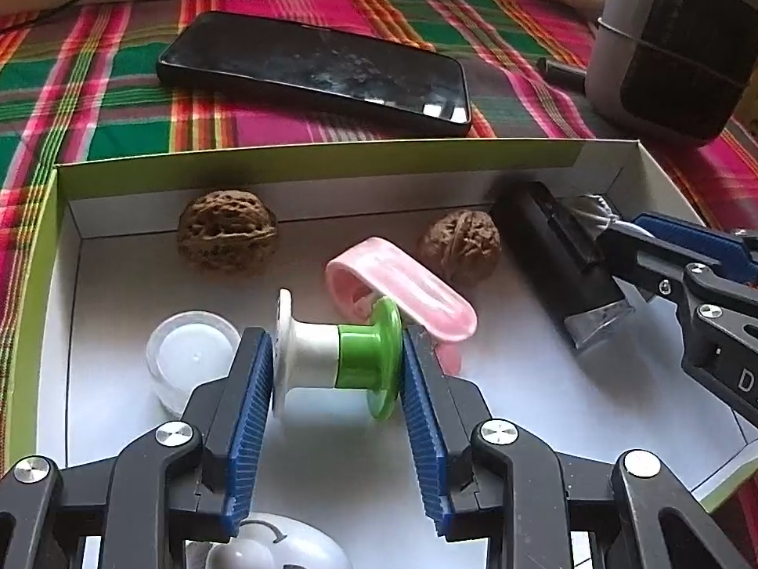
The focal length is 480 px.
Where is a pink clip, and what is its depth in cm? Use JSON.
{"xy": [373, 270], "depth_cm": 13.8}
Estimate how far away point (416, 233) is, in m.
0.179
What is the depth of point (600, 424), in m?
0.133
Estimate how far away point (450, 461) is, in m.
0.071
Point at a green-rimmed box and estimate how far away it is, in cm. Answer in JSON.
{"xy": [108, 273], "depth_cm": 14.9}
